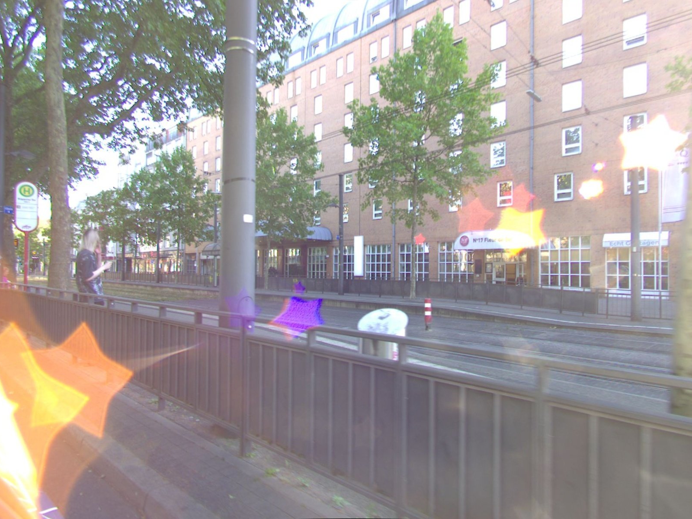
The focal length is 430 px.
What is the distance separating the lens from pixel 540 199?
2782 cm

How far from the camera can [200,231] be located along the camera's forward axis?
37.2 meters

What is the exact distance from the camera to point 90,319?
5581 mm

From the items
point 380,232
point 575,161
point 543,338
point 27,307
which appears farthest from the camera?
point 380,232

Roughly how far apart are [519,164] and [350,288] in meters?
15.2

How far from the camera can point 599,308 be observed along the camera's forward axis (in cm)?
1424

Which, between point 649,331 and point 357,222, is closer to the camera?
point 649,331

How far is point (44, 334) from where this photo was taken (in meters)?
6.97

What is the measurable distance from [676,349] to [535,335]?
2744 mm

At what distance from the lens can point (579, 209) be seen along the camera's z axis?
26183 mm

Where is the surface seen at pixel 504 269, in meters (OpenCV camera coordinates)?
(11.06, 0.68, 29.66)

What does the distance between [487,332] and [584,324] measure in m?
3.13

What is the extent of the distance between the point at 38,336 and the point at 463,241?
81.0 ft

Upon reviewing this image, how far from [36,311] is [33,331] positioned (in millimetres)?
374

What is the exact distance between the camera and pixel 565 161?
26.7 m

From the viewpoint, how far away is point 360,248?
3883 cm

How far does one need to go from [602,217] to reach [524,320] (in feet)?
54.4

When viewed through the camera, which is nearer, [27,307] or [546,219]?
[27,307]

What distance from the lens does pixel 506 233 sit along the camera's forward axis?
1045 inches

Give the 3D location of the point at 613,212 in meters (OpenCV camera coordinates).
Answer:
(15.68, -2.69, 24.85)

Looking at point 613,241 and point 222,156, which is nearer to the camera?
point 222,156

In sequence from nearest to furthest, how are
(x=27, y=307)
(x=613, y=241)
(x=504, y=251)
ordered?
(x=27, y=307) → (x=613, y=241) → (x=504, y=251)

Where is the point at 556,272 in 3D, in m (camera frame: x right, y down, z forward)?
(16.12, 0.96, 32.63)
